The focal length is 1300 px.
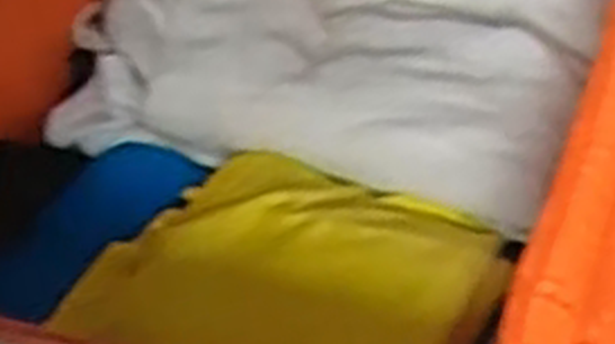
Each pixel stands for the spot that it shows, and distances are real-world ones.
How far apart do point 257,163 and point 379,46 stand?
119 millimetres

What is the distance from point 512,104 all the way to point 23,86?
12.57 inches

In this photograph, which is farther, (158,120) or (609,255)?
(158,120)

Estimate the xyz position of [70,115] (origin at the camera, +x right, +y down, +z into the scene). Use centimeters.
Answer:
(-15.5, -3.7, 86.6)

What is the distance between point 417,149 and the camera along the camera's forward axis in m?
0.807

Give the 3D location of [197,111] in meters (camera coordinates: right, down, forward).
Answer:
(-0.072, -0.040, 0.853)

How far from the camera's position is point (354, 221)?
2.498 feet

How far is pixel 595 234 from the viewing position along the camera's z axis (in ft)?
2.157

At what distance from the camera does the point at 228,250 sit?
2.460ft

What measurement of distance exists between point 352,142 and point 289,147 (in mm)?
43

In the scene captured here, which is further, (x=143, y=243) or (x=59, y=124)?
(x=59, y=124)

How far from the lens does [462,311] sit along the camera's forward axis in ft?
2.295

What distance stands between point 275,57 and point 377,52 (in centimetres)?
6.8

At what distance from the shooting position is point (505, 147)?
80.1 centimetres

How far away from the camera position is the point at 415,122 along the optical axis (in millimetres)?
818

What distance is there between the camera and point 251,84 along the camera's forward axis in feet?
2.756

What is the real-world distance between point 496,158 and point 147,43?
258mm

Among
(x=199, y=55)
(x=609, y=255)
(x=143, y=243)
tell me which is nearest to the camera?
(x=609, y=255)

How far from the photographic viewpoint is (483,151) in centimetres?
80.4

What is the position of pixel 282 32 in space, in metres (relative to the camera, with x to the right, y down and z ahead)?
(-0.017, -0.095, 0.881)

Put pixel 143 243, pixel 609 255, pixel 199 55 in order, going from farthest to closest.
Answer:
pixel 199 55, pixel 143 243, pixel 609 255

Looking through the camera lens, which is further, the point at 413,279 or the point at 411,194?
the point at 411,194

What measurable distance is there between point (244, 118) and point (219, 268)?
141 millimetres
